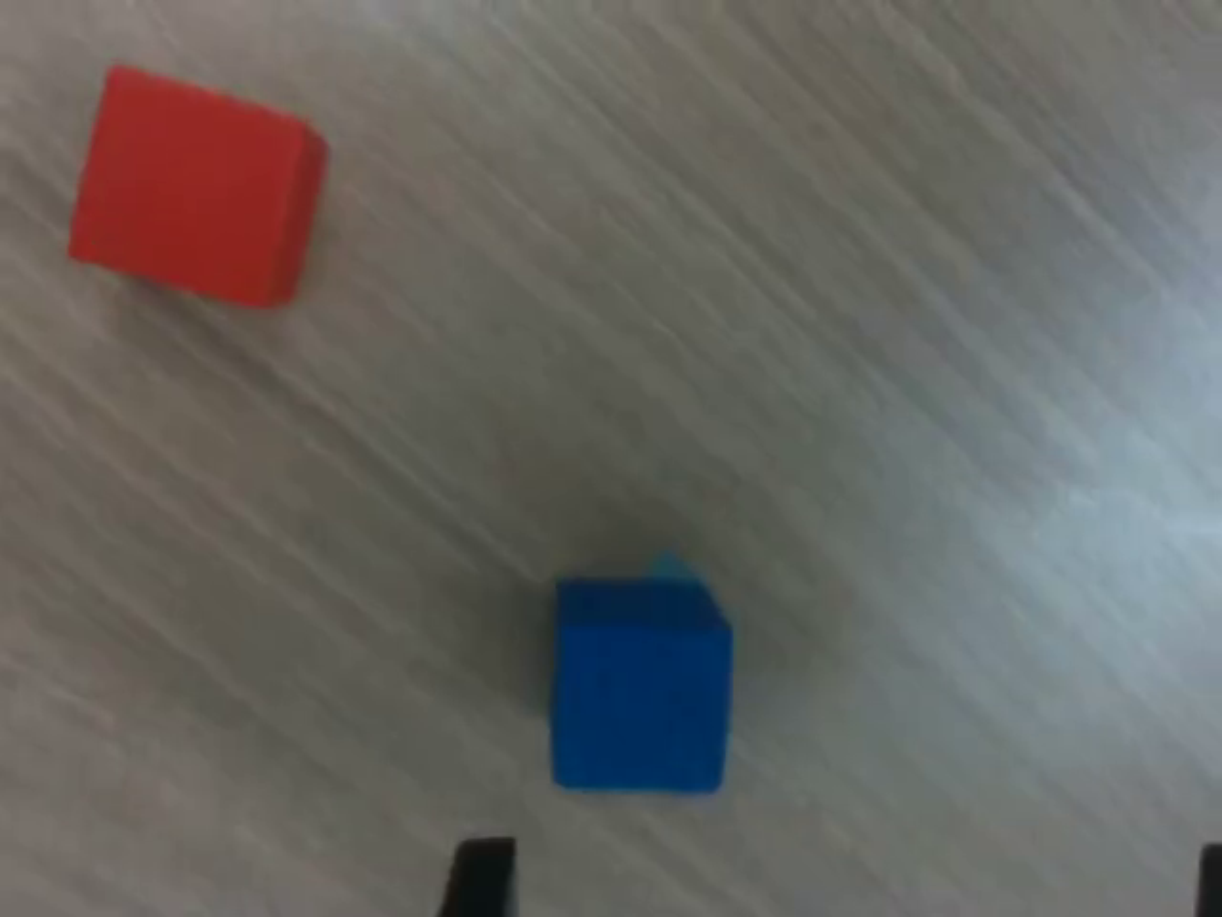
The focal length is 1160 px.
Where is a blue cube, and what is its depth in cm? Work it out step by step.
Pixel: (642, 644)
Edges: (554, 683), (730, 687)
Size in pixels = sqrt((730 - 554)**2 + (687 - 683)**2) = 176 px
Actual size ~ 2.6 cm
Distance from the camera = focal length * actual size / size in pixels = 1160 * 2.6 / 176 = 17.1 cm
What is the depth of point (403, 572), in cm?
19.0
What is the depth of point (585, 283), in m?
0.18
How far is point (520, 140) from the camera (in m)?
0.18
